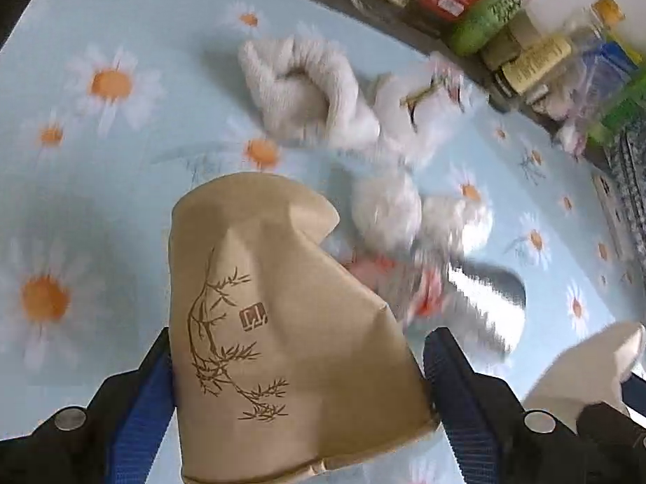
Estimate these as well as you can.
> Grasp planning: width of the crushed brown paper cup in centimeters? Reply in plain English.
Roughly 5.3 centimeters.
